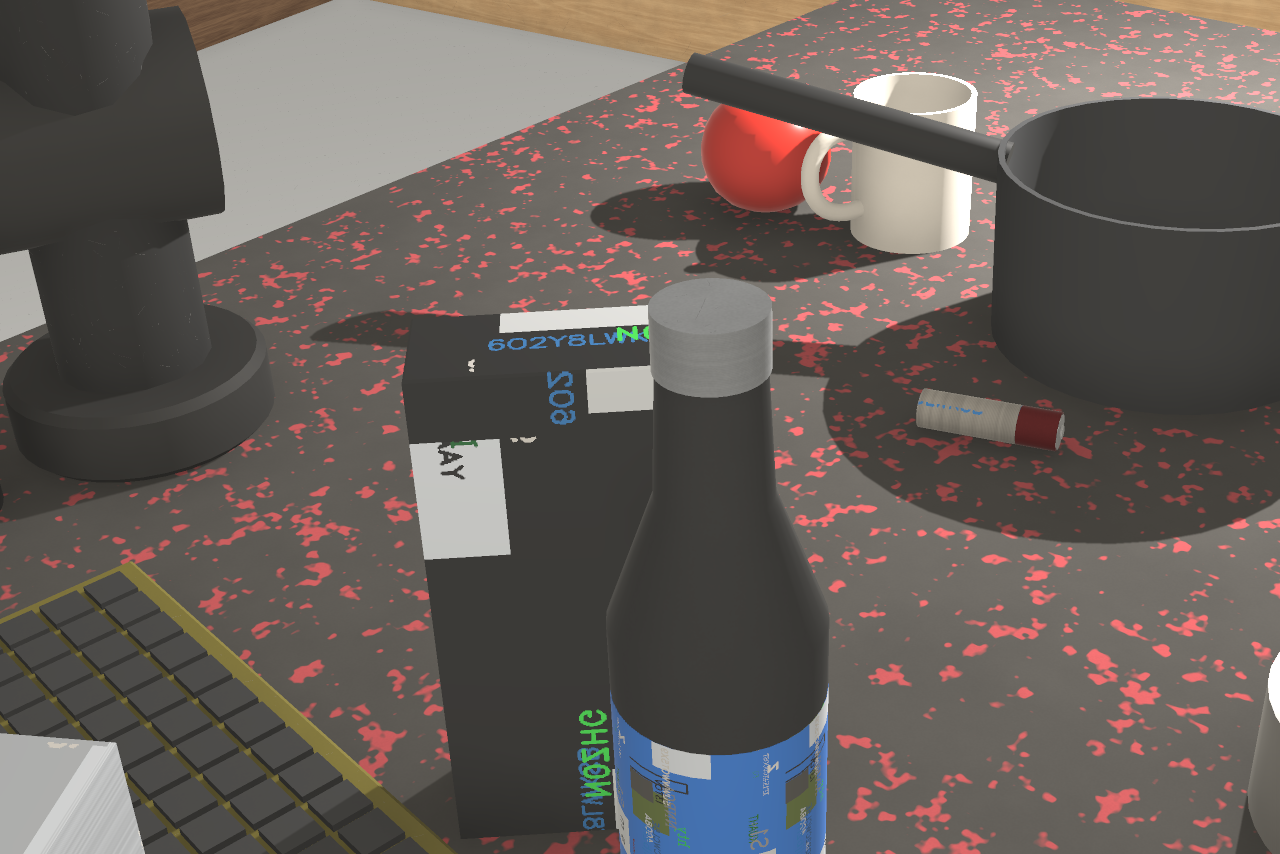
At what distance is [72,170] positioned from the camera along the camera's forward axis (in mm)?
725

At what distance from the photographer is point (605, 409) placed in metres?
0.501

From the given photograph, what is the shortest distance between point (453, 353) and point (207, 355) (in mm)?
351

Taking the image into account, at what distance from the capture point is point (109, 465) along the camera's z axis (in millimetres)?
783

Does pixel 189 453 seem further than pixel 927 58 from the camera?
No

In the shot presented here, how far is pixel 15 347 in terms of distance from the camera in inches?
35.99

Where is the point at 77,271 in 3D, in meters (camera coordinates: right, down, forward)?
(-0.250, -0.069, 0.762)

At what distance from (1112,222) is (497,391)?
379mm

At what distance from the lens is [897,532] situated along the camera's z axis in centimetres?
73.2

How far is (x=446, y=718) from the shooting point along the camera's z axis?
0.557 m

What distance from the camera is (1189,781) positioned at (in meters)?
0.595

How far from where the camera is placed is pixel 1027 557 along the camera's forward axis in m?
0.712

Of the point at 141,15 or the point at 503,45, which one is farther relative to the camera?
the point at 503,45

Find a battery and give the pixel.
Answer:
(990,419)

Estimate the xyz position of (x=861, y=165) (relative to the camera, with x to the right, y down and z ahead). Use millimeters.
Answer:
(124, -146, 960)

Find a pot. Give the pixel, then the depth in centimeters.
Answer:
(1088, 270), 78.6 centimeters

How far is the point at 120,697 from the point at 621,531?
0.753ft

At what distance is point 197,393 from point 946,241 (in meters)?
0.426
